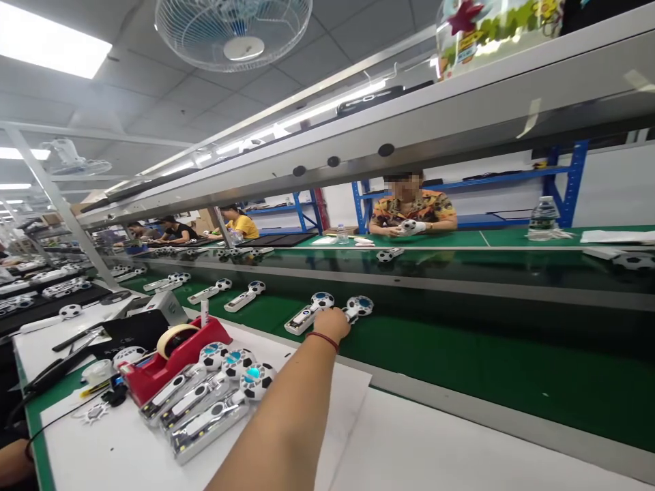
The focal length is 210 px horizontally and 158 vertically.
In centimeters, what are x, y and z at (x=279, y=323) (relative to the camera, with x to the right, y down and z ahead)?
(-13.3, 28.5, 57.1)

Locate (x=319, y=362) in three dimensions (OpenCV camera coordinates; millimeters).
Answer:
(-11, 213, 294)

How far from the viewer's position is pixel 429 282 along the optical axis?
0.748 metres

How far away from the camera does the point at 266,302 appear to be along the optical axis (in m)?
0.716

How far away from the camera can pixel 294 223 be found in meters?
5.195

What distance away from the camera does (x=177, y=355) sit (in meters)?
0.381

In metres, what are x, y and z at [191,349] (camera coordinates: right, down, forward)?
(-0.279, 0.286, 0.400)

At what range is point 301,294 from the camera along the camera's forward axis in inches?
30.61

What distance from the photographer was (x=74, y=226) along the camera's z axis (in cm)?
89.5

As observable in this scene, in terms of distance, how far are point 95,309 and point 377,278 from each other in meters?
1.181

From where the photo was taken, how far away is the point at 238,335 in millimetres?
526

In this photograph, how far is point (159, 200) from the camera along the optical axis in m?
0.484

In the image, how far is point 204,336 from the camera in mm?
431
